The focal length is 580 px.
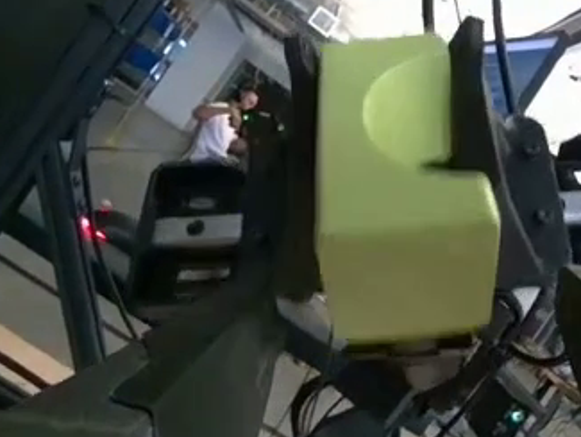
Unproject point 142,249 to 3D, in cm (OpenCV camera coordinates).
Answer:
(-4.9, 1.0, 20.4)

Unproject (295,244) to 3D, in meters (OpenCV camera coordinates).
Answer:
(0.002, 0.007, 0.163)

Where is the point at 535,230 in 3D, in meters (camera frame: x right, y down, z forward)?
(0.074, 0.004, 0.168)

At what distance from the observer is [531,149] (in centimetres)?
17.9

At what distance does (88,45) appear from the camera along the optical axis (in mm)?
454

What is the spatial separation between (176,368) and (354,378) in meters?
0.239

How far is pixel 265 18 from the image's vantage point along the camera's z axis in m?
4.580

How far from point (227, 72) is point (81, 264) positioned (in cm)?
434.1

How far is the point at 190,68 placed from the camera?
4682 millimetres

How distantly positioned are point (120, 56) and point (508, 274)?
379 millimetres

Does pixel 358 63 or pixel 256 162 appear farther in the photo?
pixel 256 162

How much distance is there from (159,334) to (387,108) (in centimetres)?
6.6

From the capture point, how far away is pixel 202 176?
0.221 m

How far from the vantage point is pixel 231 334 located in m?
0.081

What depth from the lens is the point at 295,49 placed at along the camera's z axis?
138 mm

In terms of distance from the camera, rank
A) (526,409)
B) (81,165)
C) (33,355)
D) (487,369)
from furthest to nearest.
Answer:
(526,409) > (33,355) > (81,165) > (487,369)

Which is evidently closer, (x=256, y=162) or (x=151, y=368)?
(x=151, y=368)

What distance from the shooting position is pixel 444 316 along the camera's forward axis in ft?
0.335

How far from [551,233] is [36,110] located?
1.332ft

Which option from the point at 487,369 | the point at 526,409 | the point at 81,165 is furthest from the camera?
the point at 526,409

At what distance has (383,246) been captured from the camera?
3.71 inches

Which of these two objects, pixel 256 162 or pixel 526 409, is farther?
pixel 526 409

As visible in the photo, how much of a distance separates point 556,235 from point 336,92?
90 millimetres
